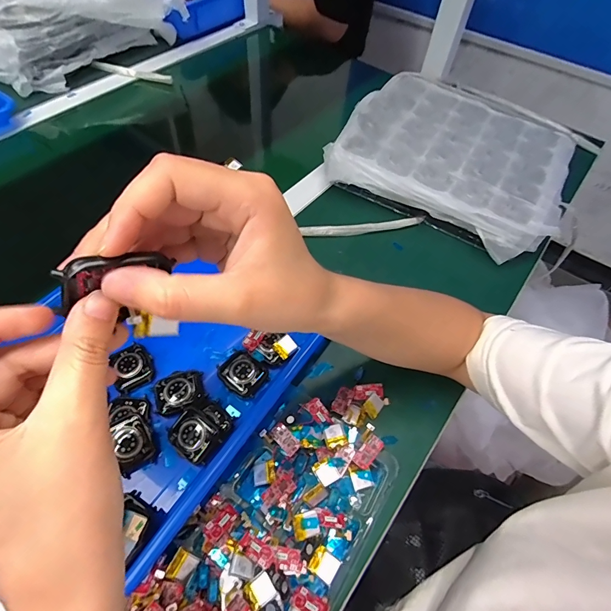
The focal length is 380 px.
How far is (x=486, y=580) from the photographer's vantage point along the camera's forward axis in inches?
10.57

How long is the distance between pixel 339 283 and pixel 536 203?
37.5 cm

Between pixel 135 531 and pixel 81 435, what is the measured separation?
0.194 m

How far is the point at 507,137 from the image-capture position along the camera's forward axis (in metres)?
0.517

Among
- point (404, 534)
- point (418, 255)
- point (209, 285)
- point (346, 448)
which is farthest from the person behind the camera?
point (418, 255)

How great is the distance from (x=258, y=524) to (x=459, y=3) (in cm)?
71.0

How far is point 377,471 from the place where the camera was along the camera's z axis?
1.086 ft

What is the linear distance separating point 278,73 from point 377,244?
2.814 feet

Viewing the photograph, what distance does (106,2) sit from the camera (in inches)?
23.86

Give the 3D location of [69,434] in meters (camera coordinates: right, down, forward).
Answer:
(-0.083, 0.045, 0.132)

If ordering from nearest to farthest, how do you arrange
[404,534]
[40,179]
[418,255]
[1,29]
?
[404,534] < [418,255] < [1,29] < [40,179]

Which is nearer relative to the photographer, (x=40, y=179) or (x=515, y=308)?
(x=515, y=308)

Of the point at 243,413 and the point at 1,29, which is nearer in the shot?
the point at 243,413

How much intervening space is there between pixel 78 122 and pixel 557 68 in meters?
0.987

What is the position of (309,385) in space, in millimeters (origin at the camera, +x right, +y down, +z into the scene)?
(4, 81, 380)

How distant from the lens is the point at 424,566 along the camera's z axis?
15.89 inches

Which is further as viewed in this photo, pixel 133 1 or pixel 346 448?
pixel 133 1

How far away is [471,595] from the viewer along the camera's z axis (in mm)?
273

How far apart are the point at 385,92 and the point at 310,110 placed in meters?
0.669

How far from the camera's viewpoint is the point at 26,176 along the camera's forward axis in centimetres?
84.0

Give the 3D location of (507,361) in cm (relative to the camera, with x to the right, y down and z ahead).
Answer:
(15.4, 4.2, 28.5)

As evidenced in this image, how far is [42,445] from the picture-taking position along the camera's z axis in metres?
0.127

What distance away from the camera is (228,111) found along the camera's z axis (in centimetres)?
111.4
